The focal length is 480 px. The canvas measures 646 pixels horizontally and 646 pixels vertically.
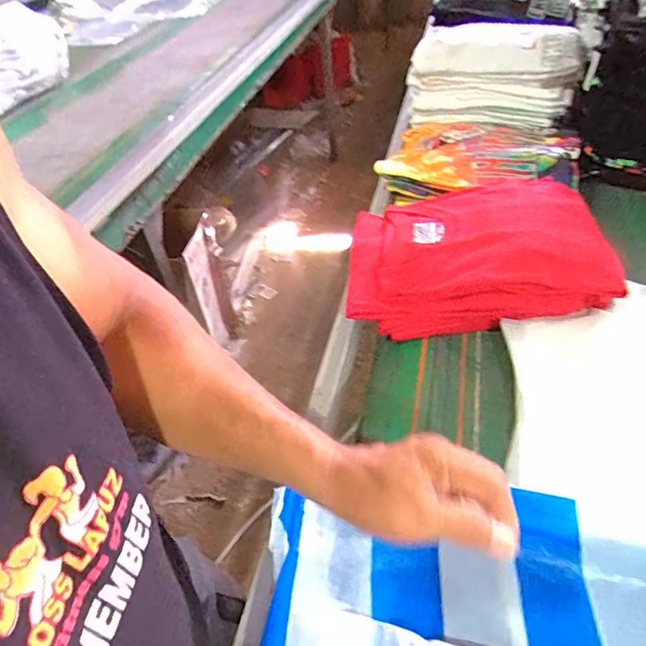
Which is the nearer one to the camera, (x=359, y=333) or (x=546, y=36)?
(x=359, y=333)

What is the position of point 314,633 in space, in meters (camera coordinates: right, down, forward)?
(-0.007, 0.236, 0.366)

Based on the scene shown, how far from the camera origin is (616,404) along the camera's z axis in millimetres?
557

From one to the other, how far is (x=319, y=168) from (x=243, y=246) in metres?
0.70

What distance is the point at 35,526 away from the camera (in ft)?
0.61

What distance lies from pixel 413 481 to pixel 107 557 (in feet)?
0.61

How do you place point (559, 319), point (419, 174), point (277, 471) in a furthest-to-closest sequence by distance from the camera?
point (419, 174)
point (559, 319)
point (277, 471)

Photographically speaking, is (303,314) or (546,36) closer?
(546,36)

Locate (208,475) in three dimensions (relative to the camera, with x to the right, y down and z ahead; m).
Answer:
(-0.336, 0.450, 1.417)

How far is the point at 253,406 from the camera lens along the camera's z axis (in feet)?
1.17

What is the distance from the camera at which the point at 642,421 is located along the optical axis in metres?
0.55

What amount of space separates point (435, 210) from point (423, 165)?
0.438ft

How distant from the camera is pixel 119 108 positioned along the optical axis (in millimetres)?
1166

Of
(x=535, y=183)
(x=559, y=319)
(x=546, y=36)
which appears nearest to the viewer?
(x=559, y=319)

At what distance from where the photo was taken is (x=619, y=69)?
729 mm

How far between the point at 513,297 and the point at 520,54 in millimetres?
566

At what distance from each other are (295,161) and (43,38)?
5.391 ft

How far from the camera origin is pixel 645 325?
55.0 centimetres

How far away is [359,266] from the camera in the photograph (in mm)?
623

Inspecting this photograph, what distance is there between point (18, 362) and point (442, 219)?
0.58 meters

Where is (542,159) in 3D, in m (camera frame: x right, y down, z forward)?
(0.344, -0.257, 0.756)

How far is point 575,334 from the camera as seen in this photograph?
21.88 inches

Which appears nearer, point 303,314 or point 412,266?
point 412,266
